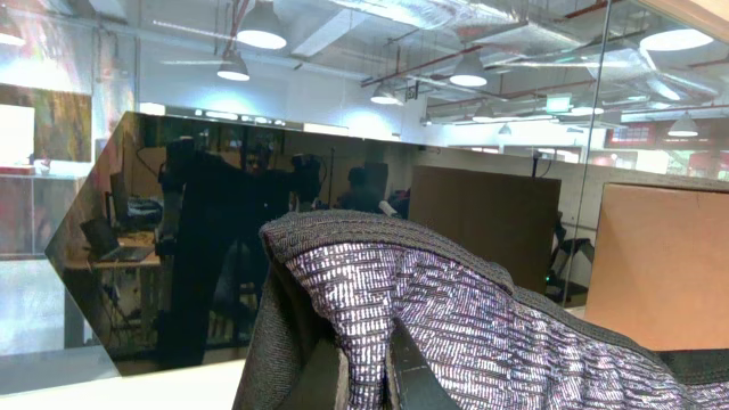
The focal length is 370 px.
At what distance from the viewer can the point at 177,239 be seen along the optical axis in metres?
0.622

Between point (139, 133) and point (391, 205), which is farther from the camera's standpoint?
point (391, 205)

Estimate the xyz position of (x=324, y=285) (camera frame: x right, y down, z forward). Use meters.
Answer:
(-0.009, 0.017, 0.080)

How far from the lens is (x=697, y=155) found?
1.277 meters

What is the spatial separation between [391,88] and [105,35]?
504 millimetres

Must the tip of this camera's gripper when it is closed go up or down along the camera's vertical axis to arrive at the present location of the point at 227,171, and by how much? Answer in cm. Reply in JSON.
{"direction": "up", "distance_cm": 9.3}

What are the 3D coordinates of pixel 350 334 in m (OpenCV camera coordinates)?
(-0.003, 0.027, 0.076)

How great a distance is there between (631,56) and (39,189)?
4.616 ft

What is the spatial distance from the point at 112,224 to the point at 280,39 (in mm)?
425

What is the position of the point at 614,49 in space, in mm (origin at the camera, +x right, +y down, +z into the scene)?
(693, -437, 1026)

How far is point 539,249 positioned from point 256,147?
32.29 inches

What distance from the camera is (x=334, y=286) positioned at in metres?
0.080

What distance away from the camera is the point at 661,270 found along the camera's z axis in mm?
853

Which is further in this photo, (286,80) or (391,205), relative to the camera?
(391,205)

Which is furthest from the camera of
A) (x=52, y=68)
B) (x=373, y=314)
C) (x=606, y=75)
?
(x=606, y=75)

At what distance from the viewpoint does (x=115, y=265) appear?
587mm

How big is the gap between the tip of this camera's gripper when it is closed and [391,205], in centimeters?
71.7

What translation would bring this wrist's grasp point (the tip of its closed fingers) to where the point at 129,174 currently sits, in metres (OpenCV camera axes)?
(-0.375, -0.082, 0.484)

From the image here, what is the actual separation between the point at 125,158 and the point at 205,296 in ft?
0.868

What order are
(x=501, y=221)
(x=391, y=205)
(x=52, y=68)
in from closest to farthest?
(x=52, y=68)
(x=391, y=205)
(x=501, y=221)

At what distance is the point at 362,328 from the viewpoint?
76mm

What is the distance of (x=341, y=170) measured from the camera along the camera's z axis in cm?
74.4

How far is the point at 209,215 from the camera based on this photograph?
2.101 feet

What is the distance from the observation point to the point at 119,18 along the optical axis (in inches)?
21.73

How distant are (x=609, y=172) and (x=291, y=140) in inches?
39.46

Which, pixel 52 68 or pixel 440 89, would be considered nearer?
pixel 52 68

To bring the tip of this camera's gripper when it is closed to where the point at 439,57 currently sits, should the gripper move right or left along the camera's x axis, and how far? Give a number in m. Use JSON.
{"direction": "right", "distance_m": 0.164}
